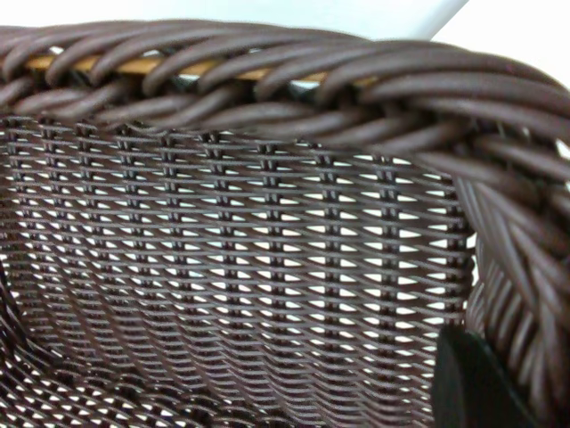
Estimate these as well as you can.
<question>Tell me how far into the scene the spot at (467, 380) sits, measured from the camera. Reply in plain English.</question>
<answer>From the viewpoint of this photo, the spot at (467, 380) is 3.8 inches away.</answer>
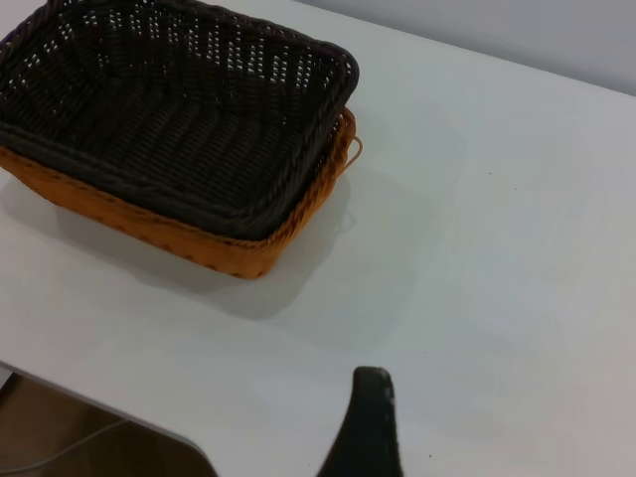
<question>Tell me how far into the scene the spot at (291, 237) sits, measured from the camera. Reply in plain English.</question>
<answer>From the viewpoint of this photo, the spot at (291, 237) is 18.5 inches away.</answer>
